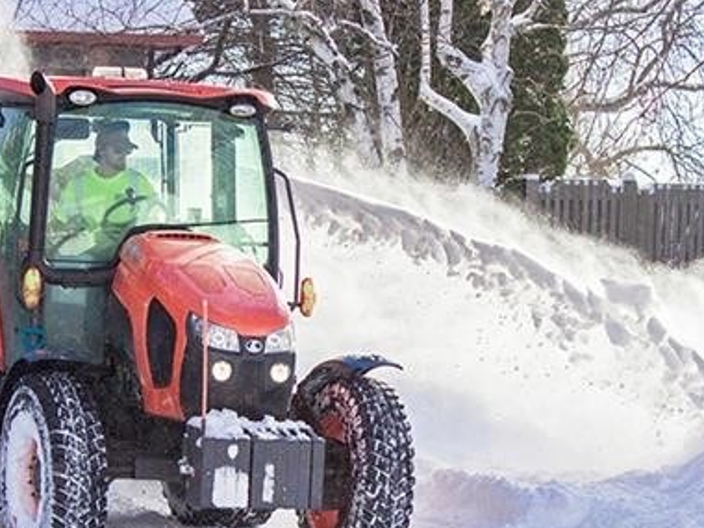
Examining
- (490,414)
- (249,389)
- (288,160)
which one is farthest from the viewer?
(288,160)

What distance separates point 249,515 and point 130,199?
1702 millimetres

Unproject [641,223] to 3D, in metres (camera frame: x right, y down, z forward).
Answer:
(3.10, -0.44, 20.84)

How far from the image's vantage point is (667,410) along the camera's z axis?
1160cm

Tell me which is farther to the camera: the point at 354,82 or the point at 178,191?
the point at 354,82

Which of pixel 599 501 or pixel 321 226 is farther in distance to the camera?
pixel 321 226

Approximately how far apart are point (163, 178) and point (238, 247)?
473 mm

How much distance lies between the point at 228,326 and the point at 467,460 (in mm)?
3631

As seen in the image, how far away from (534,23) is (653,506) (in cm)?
1238

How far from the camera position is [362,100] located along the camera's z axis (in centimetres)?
2039

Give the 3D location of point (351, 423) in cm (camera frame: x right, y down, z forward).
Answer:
(0, 68, 825)

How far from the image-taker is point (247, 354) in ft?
26.2

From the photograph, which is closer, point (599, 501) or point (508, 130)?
point (599, 501)

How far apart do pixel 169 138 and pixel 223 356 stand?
1.44 meters

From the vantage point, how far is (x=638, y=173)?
3411 centimetres

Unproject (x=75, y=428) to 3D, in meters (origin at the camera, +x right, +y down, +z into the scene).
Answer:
(-1.13, 0.67, 7.81)

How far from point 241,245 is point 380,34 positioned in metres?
10.1

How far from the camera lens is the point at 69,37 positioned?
20.8 metres

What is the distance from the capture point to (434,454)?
37.4ft

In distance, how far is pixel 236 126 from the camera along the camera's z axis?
357 inches

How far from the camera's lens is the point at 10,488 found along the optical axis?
8.22m

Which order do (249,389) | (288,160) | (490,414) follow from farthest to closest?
(288,160), (490,414), (249,389)

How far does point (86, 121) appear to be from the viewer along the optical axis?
870 centimetres
